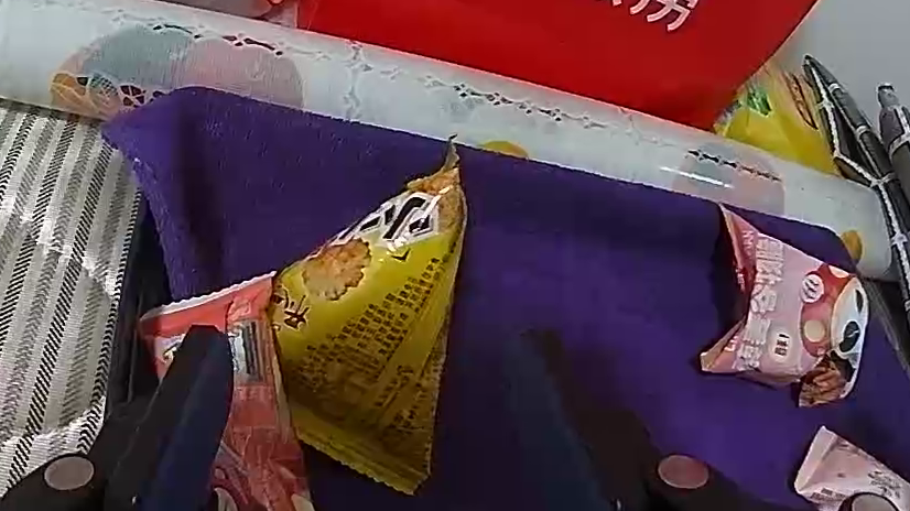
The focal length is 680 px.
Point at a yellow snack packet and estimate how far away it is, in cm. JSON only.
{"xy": [359, 316], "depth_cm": 15.8}
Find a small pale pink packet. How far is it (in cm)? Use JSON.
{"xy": [836, 470], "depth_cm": 20.5}
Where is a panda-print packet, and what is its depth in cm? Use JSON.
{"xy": [805, 316], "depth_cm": 22.6}
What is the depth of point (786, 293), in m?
0.23
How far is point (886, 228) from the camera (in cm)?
34.1
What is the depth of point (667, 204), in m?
0.26
